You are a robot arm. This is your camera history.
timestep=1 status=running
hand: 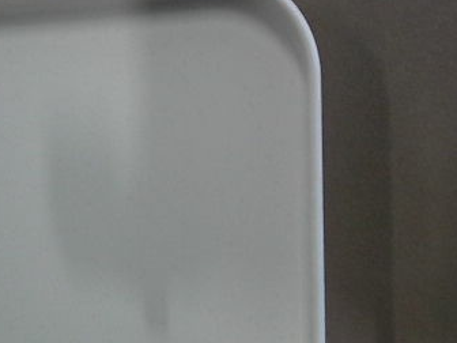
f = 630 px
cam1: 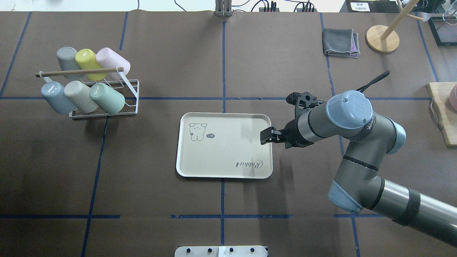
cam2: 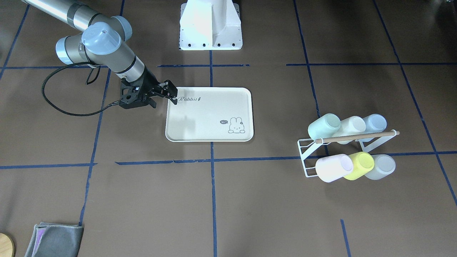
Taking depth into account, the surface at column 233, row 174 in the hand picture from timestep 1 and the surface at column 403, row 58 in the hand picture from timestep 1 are 6.4 cm apart.
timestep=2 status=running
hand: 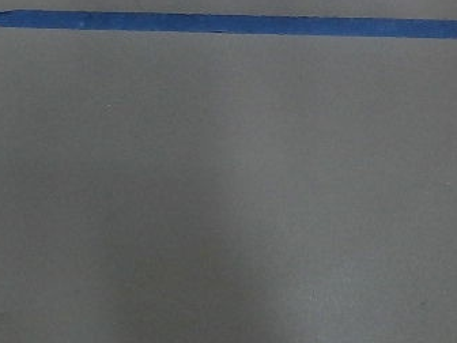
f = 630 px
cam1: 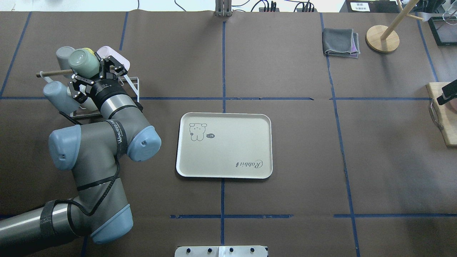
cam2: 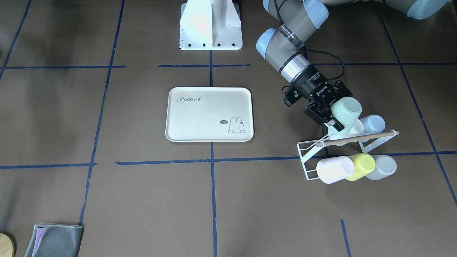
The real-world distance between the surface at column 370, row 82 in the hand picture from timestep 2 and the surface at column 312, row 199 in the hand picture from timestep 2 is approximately 7.2 cm.
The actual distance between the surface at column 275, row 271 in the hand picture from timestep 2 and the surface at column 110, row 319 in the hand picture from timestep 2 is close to 9.8 cm.
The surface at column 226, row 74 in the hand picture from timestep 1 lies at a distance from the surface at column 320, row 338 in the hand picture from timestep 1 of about 8.7 cm.
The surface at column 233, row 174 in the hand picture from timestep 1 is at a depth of 20.2 cm.
